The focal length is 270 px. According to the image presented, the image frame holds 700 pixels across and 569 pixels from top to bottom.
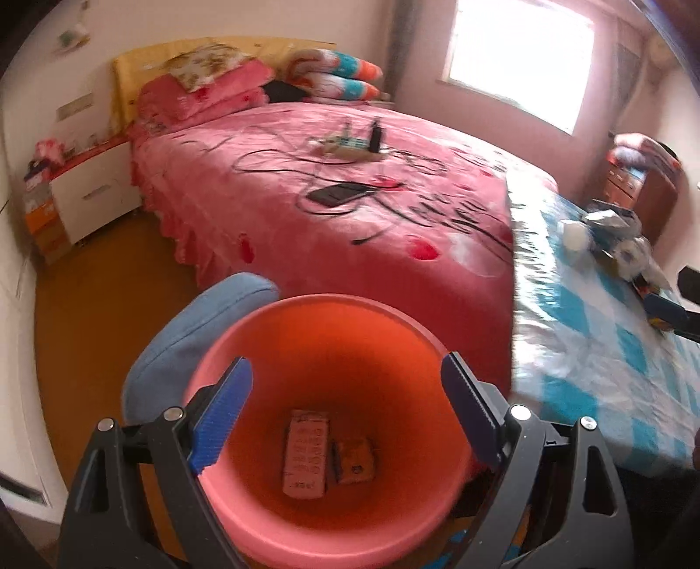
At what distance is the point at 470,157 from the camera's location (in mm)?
867

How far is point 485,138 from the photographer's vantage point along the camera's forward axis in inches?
83.66

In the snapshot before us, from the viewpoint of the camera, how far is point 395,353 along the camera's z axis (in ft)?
0.826

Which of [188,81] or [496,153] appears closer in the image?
[188,81]

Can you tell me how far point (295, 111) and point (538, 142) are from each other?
222.9 centimetres

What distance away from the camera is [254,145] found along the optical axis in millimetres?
672

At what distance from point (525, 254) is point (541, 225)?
0.099m

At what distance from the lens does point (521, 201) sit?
36.4 cm

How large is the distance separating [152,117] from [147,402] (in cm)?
143.1

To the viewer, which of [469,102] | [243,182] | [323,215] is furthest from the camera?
[469,102]

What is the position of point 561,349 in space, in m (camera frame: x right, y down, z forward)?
(0.151, 0.044, 0.139)

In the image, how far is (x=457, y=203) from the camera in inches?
20.32

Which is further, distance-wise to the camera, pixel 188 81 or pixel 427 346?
pixel 188 81

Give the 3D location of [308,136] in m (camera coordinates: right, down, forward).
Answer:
(-0.123, -0.492, 0.782)

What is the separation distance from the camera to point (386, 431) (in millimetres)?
288

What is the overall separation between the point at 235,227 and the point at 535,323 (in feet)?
1.582

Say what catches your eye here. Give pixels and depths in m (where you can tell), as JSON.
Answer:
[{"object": "milk carton", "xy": [307, 452], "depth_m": 0.278}, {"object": "salmon-pink bucket", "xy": [307, 301], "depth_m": 0.233}, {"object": "blue cushioned stool", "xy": [197, 329], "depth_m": 0.239}, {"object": "pink bed", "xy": [351, 245], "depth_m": 0.358}, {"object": "yellow tissue packet", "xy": [355, 454], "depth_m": 0.289}, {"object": "white nightstand", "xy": [92, 191]}]

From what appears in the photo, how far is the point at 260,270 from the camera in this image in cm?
43.5
